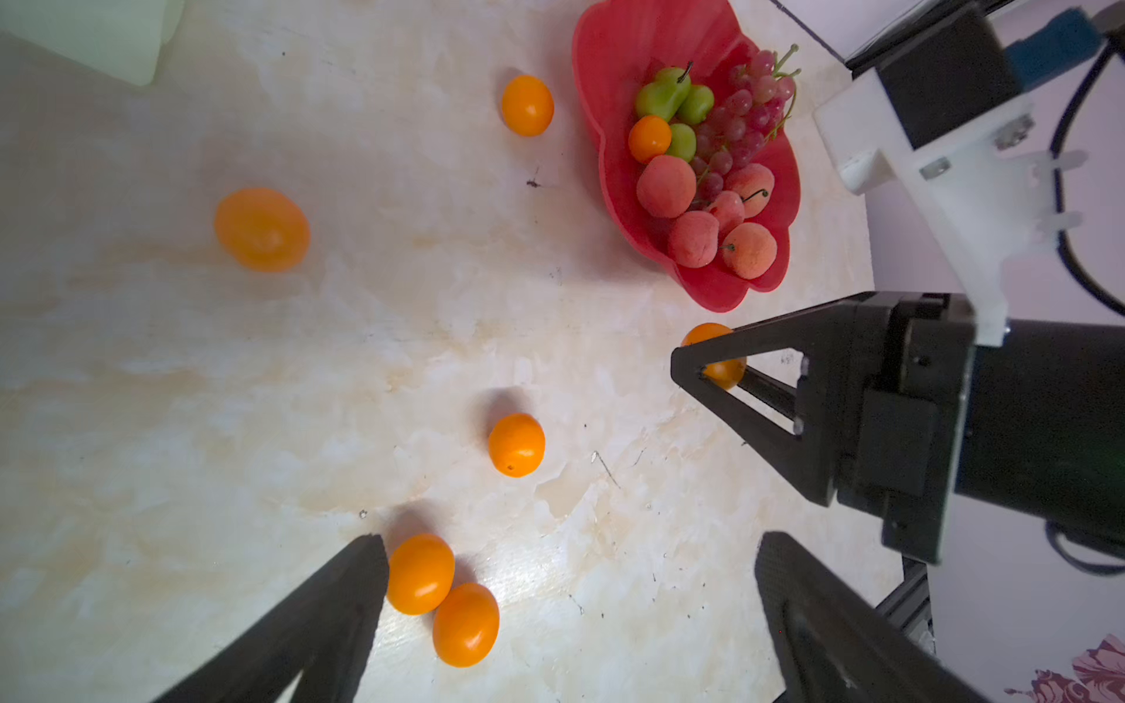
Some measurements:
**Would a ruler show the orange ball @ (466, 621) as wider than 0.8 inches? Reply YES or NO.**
YES.

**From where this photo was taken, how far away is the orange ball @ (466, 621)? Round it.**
8 inches.

